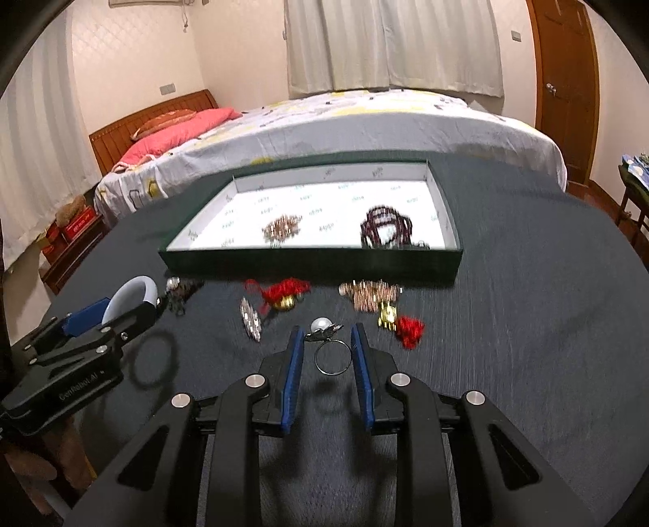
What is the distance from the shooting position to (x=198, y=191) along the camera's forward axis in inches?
19.30

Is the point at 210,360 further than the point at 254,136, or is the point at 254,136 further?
the point at 254,136

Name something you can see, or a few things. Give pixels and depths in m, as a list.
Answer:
- silver barrette (250,320): 0.192 m

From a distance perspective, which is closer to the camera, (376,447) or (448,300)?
(376,447)

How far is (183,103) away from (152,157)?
1088 millimetres

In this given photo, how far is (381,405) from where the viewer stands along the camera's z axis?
70 millimetres

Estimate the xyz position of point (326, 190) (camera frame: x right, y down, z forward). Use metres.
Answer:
(-0.002, -0.121, 0.356)

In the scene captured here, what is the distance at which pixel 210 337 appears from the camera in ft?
0.636

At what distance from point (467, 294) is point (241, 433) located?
0.193m

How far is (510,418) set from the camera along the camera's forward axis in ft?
0.344

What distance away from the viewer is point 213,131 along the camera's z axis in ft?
3.731

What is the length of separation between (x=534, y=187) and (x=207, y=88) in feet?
8.589

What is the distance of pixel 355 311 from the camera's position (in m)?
0.193

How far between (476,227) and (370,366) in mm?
234

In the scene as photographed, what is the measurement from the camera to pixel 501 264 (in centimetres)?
19.8

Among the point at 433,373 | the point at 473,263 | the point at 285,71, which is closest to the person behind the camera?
the point at 433,373

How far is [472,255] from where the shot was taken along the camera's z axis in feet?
0.705

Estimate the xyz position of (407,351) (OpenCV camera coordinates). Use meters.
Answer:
(0.055, 0.055, 0.160)
